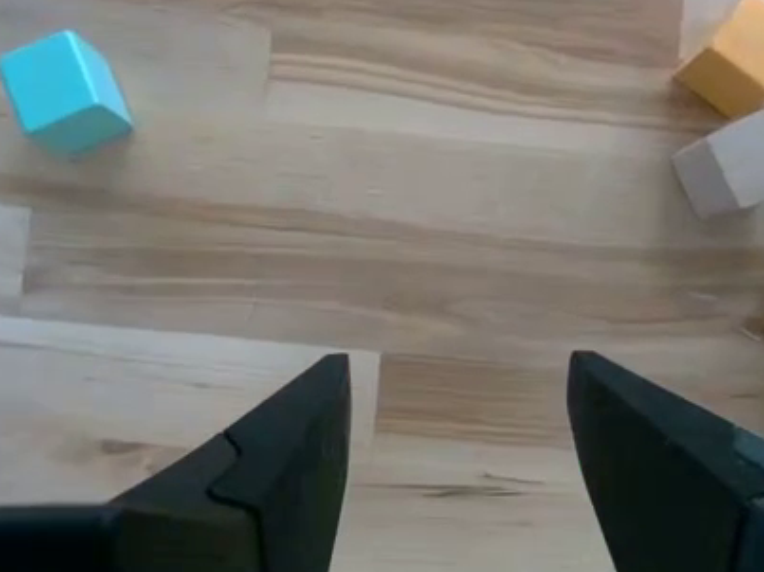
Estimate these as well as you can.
Input: After rotating the image 180 degrees, would the orange block near (745,50) be shown higher than the tan block near (740,161)?
(A) yes (B) no
Output: (B) no
Input: If one person said the orange block near (745,50) is left of the teal cube near (65,91) and another said the teal cube near (65,91) is left of the orange block near (745,50), which claim would be right, the first claim or the second claim?
(A) the first claim (B) the second claim
Output: (B) the second claim
Input: If a robot sorting these two by position mixed up its rule and ordered them left-to-right instead of right-to-left, which comes first, the tan block near (740,161) or the teal cube near (65,91)?
(A) the teal cube (B) the tan block
Output: (A) the teal cube
Input: In pixel coordinates where y counts downward from the top row, which of the orange block near (745,50) or the tan block near (740,161) has the larger y value?
(A) the tan block (B) the orange block
Output: (A) the tan block
Input: To set a cup down as far from the orange block near (745,50) as possible, which side of the image should it go on, right or left?
(A) right (B) left
Output: (B) left
